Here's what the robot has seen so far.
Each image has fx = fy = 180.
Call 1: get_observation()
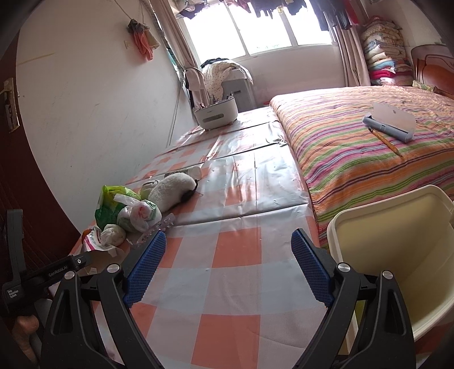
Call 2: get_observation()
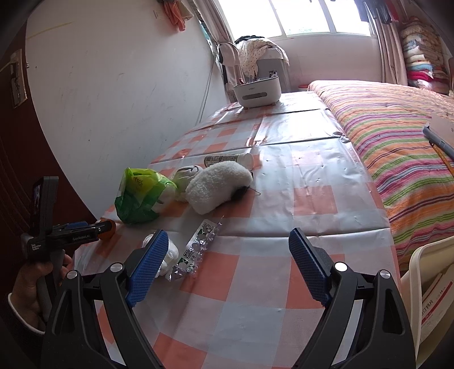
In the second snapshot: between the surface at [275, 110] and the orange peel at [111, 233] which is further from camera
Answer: The surface at [275, 110]
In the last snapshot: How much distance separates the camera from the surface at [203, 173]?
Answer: 25.7 centimeters
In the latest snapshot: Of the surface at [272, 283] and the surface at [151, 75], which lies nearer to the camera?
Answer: The surface at [272, 283]
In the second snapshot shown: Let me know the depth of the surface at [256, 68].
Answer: 164.4 centimeters
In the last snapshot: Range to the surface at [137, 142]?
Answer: 68.1 centimeters
